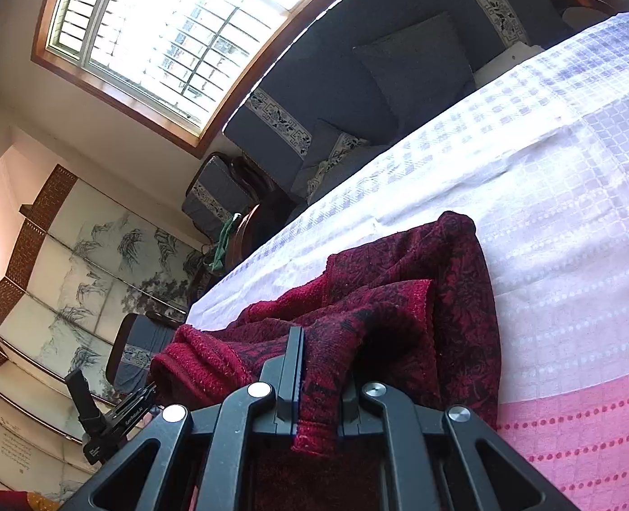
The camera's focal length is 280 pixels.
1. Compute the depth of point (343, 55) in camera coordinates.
81.4cm
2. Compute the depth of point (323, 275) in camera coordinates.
29.3cm
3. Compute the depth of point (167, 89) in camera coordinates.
139.9cm
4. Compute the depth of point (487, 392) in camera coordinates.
10.8cm
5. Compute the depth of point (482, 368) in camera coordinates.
11.7cm
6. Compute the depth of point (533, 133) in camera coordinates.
17.2cm
